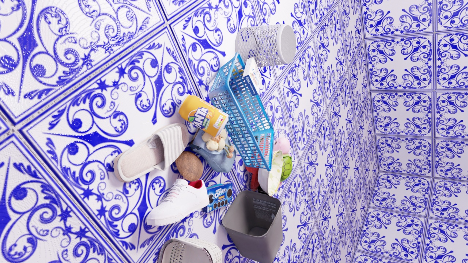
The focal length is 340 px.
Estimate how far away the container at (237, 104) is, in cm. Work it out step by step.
Edge pixels: (223, 65), (270, 170)
True size across the view ~ 40.0 cm
Apparent size = sqrt((270 - 223)**2 + (170 - 65)**2) = 115 px
Depth = focal length * true size / apparent size = 340 * 40.0 / 115 = 118.3 cm
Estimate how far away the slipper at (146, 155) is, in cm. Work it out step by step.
Edge pixels: (117, 178), (188, 132)
True size across the view ~ 23.6 cm
Apparent size = sqrt((188 - 117)**2 + (178 - 132)**2) = 85 px
Depth = focal length * true size / apparent size = 340 * 23.6 / 85 = 94.4 cm
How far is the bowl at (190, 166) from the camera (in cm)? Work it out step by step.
Edge pixels: (181, 153), (199, 178)
True size across the view ~ 9.7 cm
Apparent size = sqrt((199 - 181)**2 + (178 - 153)**2) = 31 px
Depth = focal length * true size / apparent size = 340 * 9.7 / 31 = 106.4 cm
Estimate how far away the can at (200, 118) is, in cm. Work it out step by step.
Edge pixels: (182, 102), (224, 127)
True size across the view ~ 14.8 cm
Apparent size = sqrt((224 - 182)**2 + (127 - 102)**2) = 49 px
Depth = focal length * true size / apparent size = 340 * 14.8 / 49 = 102.7 cm
